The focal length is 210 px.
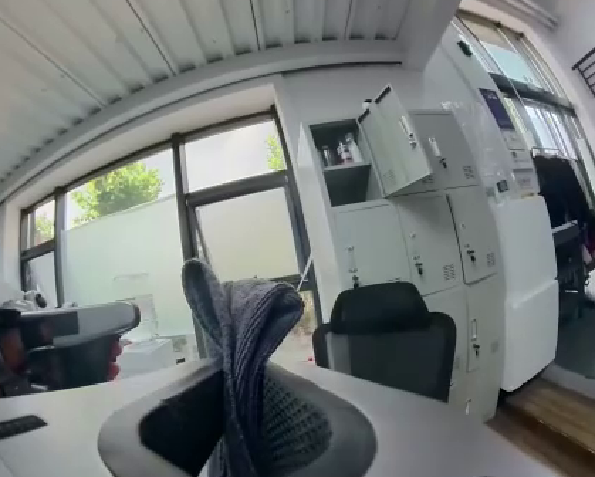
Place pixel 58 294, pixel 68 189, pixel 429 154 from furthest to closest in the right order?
pixel 68 189
pixel 58 294
pixel 429 154

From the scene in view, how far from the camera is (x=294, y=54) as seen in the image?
152.4 cm

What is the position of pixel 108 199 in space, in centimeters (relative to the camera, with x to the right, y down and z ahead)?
(-189.9, -44.4, 166.3)

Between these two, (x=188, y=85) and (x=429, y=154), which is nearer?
(x=429, y=154)

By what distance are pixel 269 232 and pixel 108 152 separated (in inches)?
71.35

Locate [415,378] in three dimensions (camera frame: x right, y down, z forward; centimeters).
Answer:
(46.0, 49.7, 69.7)

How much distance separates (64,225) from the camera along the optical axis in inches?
61.97

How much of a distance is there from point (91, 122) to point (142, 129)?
567 mm

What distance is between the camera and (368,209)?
98.3cm

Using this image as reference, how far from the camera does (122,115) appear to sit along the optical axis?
1356mm

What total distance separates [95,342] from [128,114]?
2.15m

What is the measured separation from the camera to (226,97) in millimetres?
1561

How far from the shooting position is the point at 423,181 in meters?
1.03

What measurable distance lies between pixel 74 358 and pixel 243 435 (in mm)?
162

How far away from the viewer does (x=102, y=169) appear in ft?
5.51

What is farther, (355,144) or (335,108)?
(335,108)

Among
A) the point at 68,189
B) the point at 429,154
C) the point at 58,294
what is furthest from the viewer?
the point at 68,189

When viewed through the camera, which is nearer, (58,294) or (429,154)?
(429,154)

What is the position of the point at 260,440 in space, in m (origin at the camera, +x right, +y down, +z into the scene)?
(-0.012, 0.097, 0.079)

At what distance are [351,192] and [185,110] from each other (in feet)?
4.91

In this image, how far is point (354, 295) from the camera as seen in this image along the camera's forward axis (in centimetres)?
86.1

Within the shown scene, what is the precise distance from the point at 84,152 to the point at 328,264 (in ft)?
7.87

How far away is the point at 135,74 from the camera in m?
1.24
